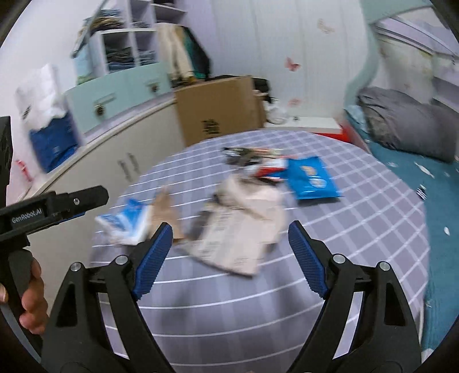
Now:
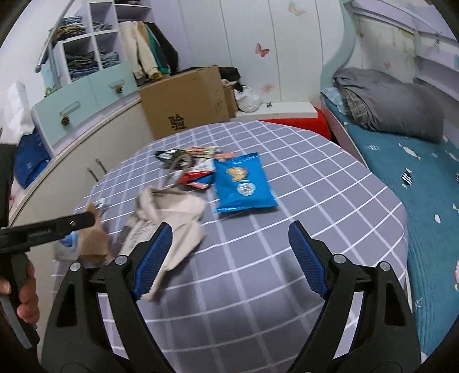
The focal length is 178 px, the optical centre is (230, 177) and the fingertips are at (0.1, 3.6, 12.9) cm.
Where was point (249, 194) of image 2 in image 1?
[322, 187]
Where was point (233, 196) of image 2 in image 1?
[307, 188]
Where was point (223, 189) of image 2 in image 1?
[298, 183]
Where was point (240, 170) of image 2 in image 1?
[310, 168]
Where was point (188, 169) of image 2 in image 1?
[261, 165]
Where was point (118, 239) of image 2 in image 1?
[195, 223]
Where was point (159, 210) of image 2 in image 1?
[245, 196]
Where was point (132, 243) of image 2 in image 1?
[218, 226]
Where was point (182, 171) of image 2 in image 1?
[254, 166]
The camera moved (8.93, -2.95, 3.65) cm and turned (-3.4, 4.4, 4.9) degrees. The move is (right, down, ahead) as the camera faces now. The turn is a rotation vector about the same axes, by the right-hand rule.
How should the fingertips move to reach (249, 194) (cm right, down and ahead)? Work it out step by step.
Match in image 1: (322, 187)
Lens distortion: too large to triangulate
Depth by eye ≈ 20.2 cm
Right of the camera = (x − centre x) × depth ÷ focal length = (249 − 230) × 20.2 ÷ 178 = 2.2 cm
Down from the camera = (y − centre y) × depth ÷ focal length = (194 − 177) × 20.2 ÷ 178 = 1.9 cm
From the fingertips = (right, down, depth) − fingertips = (2.2, 1.9, 20.2) − (0.1, 3.6, 12.9) = (2.1, -1.7, 7.3) cm
Between the fingers? no
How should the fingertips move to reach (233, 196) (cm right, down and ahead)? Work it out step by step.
Match in image 1: (307, 188)
Lens distortion: too large to triangulate
Depth by eye ≈ 20.3 cm
Right of the camera = (x − centre x) × depth ÷ focal length = (233 − 230) × 20.3 ÷ 178 = 0.3 cm
Down from the camera = (y − centre y) × depth ÷ focal length = (196 − 177) × 20.3 ÷ 178 = 2.2 cm
From the fingertips = (right, down, depth) − fingertips = (0.3, 2.2, 20.3) − (0.1, 3.6, 12.9) = (0.2, -1.4, 7.4) cm
Between the fingers? no
